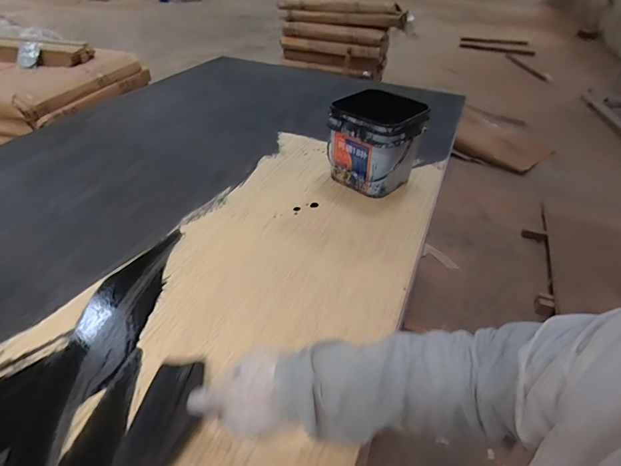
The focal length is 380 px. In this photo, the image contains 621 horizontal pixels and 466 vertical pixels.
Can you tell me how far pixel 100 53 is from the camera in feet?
6.48

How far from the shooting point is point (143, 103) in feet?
4.38

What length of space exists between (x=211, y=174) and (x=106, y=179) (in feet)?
0.87

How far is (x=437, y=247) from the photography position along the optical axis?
227.3cm

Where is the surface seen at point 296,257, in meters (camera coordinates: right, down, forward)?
(-0.029, 0.051, 0.791)

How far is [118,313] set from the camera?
661 millimetres

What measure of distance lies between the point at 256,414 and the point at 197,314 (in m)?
0.31

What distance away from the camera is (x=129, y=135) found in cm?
114.1

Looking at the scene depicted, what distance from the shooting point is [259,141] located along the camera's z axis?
1179 millimetres

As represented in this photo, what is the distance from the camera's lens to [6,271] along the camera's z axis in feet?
2.41

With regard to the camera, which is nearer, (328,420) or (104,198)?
(328,420)

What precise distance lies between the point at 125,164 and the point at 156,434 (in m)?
0.76

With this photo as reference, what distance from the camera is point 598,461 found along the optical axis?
0.784 feet

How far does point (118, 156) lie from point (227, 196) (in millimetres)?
355

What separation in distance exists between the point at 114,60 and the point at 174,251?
163.8 centimetres

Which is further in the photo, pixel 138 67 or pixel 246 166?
pixel 138 67

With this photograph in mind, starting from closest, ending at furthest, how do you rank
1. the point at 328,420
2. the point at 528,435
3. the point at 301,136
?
1. the point at 528,435
2. the point at 328,420
3. the point at 301,136

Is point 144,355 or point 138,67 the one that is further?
point 138,67

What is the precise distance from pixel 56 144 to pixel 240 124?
1.744 feet

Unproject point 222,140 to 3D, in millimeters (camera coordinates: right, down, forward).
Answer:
(-257, -273, 1130)

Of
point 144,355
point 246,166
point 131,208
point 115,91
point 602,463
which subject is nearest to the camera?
point 602,463

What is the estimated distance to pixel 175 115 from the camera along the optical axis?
4.006 feet

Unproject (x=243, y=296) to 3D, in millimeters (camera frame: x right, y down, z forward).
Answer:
(-125, 119, 721)
